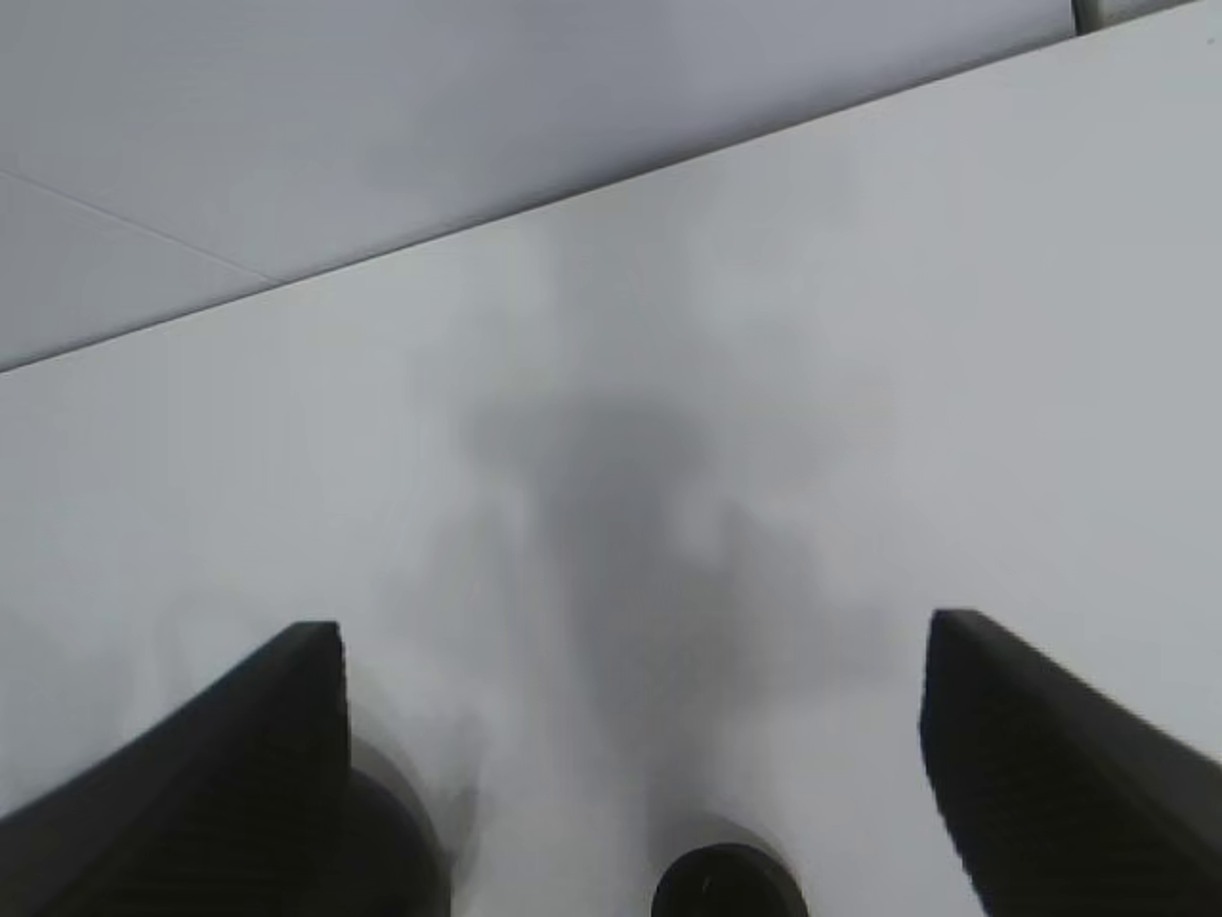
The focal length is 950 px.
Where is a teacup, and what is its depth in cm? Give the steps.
Position in the image: (726, 889)
Edges: (661, 879), (793, 879)
Span in the image = 793 − 661 = 132 px
True span ≈ 4.7 cm
Distance from the camera = focal length × true span ÷ span in the image = 950 × 4.7 ÷ 132 = 33.8 cm
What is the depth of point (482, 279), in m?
0.49
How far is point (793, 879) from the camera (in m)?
0.34
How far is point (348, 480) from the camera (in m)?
0.49
